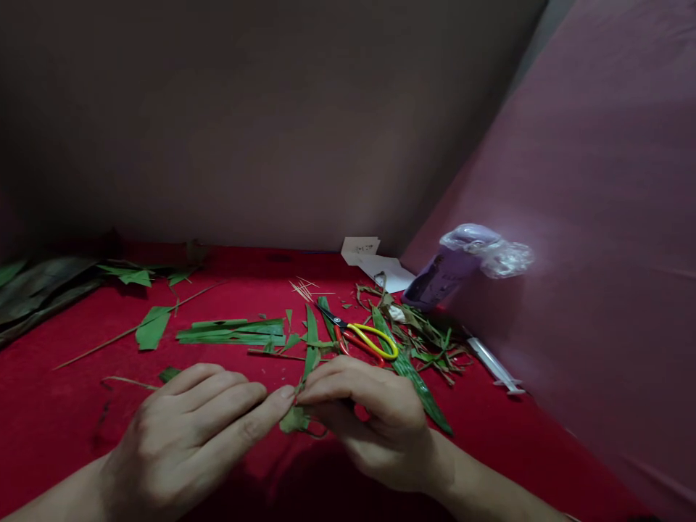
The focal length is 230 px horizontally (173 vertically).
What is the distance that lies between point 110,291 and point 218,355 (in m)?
0.249

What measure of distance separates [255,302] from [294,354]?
0.136m

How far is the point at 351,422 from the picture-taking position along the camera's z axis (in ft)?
0.518

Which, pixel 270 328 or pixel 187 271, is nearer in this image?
pixel 270 328

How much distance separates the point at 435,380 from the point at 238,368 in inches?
10.78

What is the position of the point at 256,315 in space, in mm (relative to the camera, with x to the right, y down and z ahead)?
(-149, 119, 350)

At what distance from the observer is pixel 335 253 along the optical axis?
0.630 meters

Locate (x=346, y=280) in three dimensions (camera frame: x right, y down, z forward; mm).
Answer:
(-5, 58, 505)

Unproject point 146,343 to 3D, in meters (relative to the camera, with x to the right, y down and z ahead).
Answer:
(-0.265, 0.147, 0.257)

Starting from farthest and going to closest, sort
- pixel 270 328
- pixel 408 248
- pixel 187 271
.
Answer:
pixel 408 248, pixel 187 271, pixel 270 328

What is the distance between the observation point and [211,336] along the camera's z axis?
0.956ft

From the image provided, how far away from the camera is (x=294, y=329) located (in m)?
0.348

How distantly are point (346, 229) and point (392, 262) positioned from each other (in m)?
0.170

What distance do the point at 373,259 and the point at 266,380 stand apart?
455mm

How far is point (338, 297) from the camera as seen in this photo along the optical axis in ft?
1.480

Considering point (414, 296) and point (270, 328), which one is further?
point (414, 296)

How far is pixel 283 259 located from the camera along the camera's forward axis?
53.2 cm

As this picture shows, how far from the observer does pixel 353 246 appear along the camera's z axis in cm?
64.4

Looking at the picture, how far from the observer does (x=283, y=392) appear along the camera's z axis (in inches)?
6.32

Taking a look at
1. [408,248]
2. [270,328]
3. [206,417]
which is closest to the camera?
[206,417]

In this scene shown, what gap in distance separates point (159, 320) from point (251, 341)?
0.471ft

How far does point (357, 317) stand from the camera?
41.6cm
